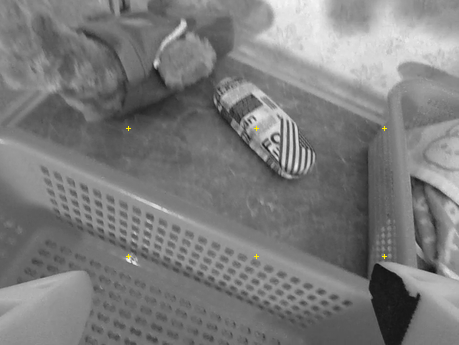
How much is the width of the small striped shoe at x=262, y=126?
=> I'd put it at 6.2 cm.
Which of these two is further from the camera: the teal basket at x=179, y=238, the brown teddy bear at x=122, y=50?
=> That would be the brown teddy bear.
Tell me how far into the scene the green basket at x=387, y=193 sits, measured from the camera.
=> The camera is 30.0 cm from the green basket at x=387, y=193.
